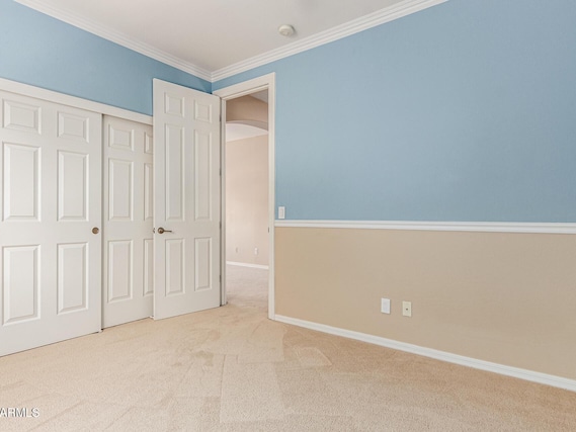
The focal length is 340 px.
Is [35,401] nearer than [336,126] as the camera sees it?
Yes

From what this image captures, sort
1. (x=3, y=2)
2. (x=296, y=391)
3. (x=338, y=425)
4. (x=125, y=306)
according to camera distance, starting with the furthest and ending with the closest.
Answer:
(x=125, y=306), (x=3, y=2), (x=296, y=391), (x=338, y=425)

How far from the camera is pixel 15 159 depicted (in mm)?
2453

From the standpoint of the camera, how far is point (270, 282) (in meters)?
3.33

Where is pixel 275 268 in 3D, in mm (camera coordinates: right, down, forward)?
(-118, 518, 3300)

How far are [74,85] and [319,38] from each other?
82.6 inches

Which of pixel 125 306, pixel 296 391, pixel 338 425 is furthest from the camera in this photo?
pixel 125 306

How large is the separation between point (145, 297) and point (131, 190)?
3.48ft

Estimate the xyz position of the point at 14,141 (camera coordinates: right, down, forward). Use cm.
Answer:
(-197, -54, 244)

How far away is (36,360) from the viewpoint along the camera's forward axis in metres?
2.34

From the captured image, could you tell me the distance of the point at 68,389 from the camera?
195cm

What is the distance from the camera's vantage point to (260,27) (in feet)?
9.38

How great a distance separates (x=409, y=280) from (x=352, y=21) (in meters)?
2.14

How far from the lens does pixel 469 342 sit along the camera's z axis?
89.5 inches

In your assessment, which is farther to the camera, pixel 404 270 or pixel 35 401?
pixel 404 270

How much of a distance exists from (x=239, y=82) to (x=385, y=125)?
1.75m

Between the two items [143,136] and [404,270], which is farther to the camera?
[143,136]

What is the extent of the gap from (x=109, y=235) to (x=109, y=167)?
0.61m

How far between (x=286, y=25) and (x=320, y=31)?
1.02 feet

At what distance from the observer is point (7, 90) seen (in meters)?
2.41

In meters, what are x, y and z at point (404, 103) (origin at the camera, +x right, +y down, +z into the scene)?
(0.89, -0.86, 2.56)

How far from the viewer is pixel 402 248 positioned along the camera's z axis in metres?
2.56

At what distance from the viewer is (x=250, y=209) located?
6.96 metres
